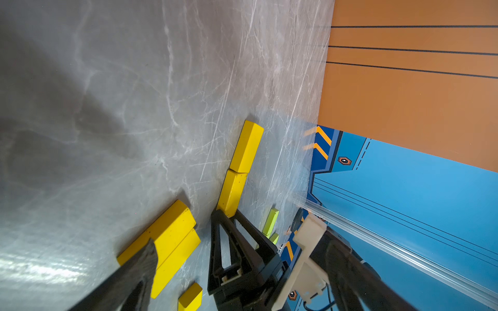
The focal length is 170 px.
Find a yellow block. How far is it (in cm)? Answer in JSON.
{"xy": [251, 134], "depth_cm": 21.1}
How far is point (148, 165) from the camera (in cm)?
12.9
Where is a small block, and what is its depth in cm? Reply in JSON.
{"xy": [232, 189], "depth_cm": 21.7}
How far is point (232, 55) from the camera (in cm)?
16.2
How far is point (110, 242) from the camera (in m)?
0.124
